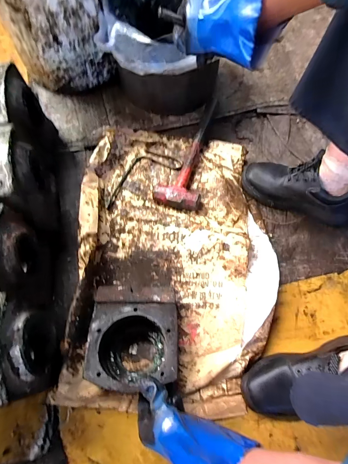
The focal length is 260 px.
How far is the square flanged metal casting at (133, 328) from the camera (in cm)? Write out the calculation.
Endpoints: (130, 288), (130, 393)
Physical span ≈ 20.1 cm
Apparent span = 393 - 288 = 105 px
Depth = focal length · physical span / apparent span = 260 · 20.1 / 105 = 49.8 cm
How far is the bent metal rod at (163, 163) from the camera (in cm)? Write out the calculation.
Endpoints: (107, 204), (182, 162)
Physical span ≈ 22.1 cm
Apparent span = √((182 - 107)² + (204 - 162)²) = 86 px
Depth = focal length · physical span / apparent span = 260 · 22.1 / 86 = 66.8 cm
